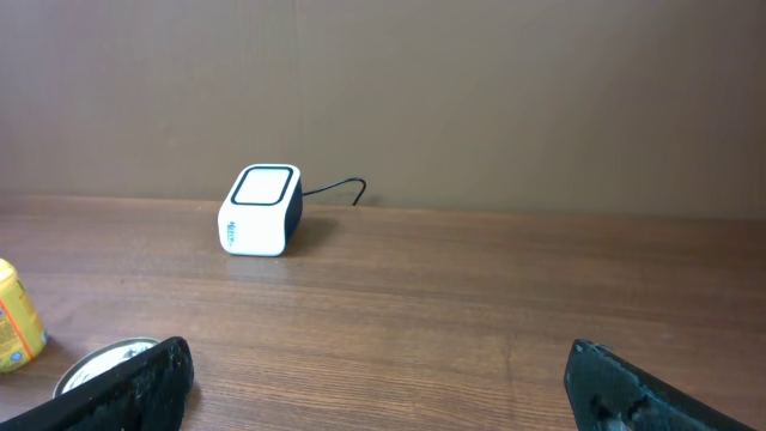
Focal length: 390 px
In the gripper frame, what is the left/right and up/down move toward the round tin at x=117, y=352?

212 mm to the left, 159 mm down.

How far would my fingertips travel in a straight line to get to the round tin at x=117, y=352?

311 mm.

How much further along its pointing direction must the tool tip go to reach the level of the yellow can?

191 mm.

